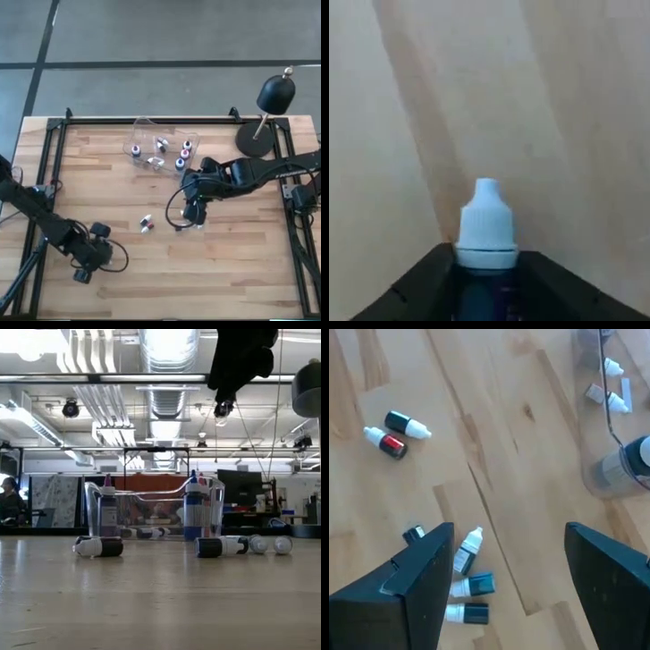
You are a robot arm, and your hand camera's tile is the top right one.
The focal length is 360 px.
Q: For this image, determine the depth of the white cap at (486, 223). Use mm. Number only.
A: 98
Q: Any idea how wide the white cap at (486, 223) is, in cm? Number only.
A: 1.4
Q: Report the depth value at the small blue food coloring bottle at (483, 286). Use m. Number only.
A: 0.095
